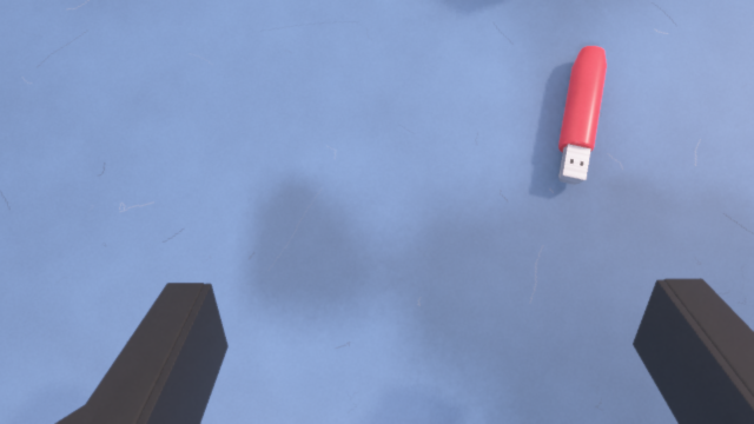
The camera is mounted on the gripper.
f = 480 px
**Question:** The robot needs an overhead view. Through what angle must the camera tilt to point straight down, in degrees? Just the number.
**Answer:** 12

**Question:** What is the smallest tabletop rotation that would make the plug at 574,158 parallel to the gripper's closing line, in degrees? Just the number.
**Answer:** 76

